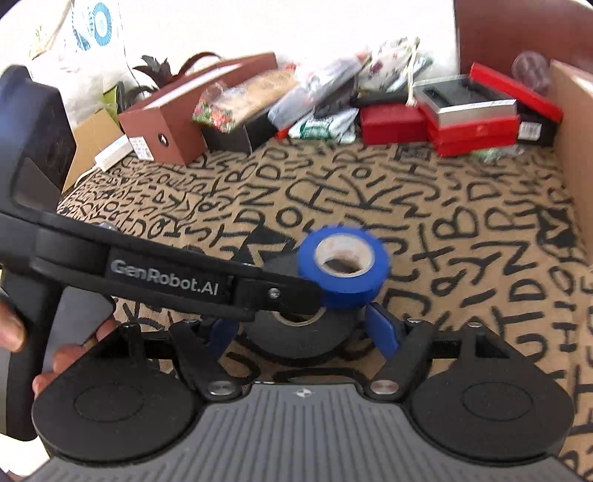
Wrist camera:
1. Checking: how far is the cardboard box at column 97, row 132 from the brown box at column 159, row 126? Reply in plain English.
~56.6 centimetres
2. With the gripper opened to 2.4 centimetres, will the blue tape roll at column 344, row 290 fit between the fingers? True or false?
false
3. Say the depth of the brown box at column 159, row 126. Reply in plain English.
Looks like 35.1 centimetres.
